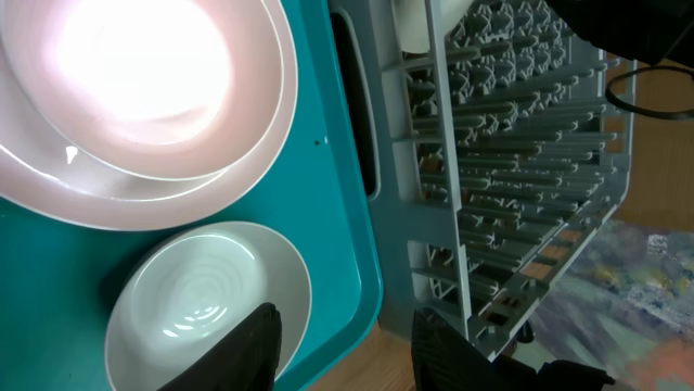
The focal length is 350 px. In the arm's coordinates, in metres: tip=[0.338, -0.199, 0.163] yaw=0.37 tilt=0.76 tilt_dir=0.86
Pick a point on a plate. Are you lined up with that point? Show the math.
Plate: at (63, 185)
Where the gripper would land, going straight down: (191, 231)
Error right in the image ≈ -0.054 m
Error up in the image ≈ 0.029 m
Image right, in the arm's axes = (cos(yaw), sin(yaw)) = (cos(0.37), sin(0.37)) = (0.932, 0.362)
Image up, in the arm's axes = (-sin(yaw), cos(yaw)) = (-0.362, 0.932)
Move = error right × image right + error up × image up = -0.054 × (0.932, 0.362) + 0.029 × (-0.362, 0.932) = (-0.061, 0.007) m
New position = tip + move = (0.338, -0.199) + (-0.061, 0.007) = (0.277, -0.192) m
Distance to move = √((-0.061)² + 0.007²) = 0.061 m
Lined up (within 0.02 m)? 0.061 ≥ 0.02, so no
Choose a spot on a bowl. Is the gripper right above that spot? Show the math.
Bowl: at (228, 267)
Where the gripper would land, going straight down: (191, 231)
Error right in the image ≈ 0.033 m
Error up in the image ≈ -0.035 m
Image right, in the arm's axes = (cos(yaw), sin(yaw)) = (cos(0.37), sin(0.37)) = (0.932, 0.362)
Image up, in the arm's axes = (-sin(yaw), cos(yaw)) = (-0.362, 0.932)
Move = error right × image right + error up × image up = 0.033 × (0.932, 0.362) + (-0.035) × (-0.362, 0.932) = (0.043, -0.021) m
New position = tip + move = (0.338, -0.199) + (0.043, -0.021) = (0.381, -0.220) m
Distance to move = √(0.043² + (-0.021)²) = 0.048 m
Lined up (within 0.02 m)? 0.048 ≥ 0.02, so no
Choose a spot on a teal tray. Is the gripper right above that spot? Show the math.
Teal tray: at (66, 262)
Where the gripper would land, going straight down: (191, 231)
Error right in the image ≈ -0.056 m
Error up in the image ≈ -0.016 m
Image right, in the arm's axes = (cos(yaw), sin(yaw)) = (cos(0.37), sin(0.37)) = (0.932, 0.362)
Image up, in the arm's axes = (-sin(yaw), cos(yaw)) = (-0.362, 0.932)
Move = error right × image right + error up × image up = -0.056 × (0.932, 0.362) + (-0.016) × (-0.362, 0.932) = (-0.046, -0.035) m
New position = tip + move = (0.338, -0.199) + (-0.046, -0.035) = (0.292, -0.234) m
Distance to move = √((-0.046)² + (-0.035)²) = 0.058 m
Lined up (within 0.02 m)? 0.058 ≥ 0.02, so no
